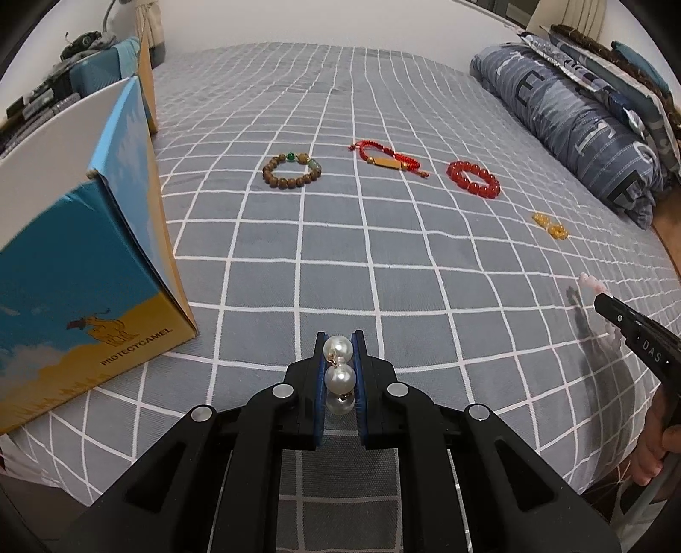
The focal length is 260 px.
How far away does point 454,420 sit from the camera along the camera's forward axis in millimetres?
63

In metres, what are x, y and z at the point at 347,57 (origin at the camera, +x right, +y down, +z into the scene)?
(0.026, -0.805, 0.719)

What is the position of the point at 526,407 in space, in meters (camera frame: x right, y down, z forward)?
(0.125, 0.087, 0.127)

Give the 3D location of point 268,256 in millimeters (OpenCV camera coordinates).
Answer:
(-51, -14, 180)

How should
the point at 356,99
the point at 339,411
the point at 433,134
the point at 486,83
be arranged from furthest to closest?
the point at 486,83 > the point at 356,99 > the point at 433,134 > the point at 339,411

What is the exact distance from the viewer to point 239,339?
14.5 centimetres

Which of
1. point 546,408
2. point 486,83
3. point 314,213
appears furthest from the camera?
point 486,83

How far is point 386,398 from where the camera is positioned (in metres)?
0.070

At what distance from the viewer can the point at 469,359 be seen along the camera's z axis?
147mm

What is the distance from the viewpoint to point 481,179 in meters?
0.303

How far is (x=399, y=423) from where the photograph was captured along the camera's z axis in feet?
0.208

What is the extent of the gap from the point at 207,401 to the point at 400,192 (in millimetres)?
231

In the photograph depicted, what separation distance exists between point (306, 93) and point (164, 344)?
0.545 m

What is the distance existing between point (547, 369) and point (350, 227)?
0.194m

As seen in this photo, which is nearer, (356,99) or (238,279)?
(238,279)

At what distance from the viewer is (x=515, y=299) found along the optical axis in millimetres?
182

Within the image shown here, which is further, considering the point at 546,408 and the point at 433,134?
the point at 433,134

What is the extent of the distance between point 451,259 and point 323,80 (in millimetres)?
635

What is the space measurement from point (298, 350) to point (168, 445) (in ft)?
0.333

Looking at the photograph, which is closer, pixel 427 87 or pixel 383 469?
pixel 383 469

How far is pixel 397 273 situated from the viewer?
0.183 metres

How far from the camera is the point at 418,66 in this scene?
740mm

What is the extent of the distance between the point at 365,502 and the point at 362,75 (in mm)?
908
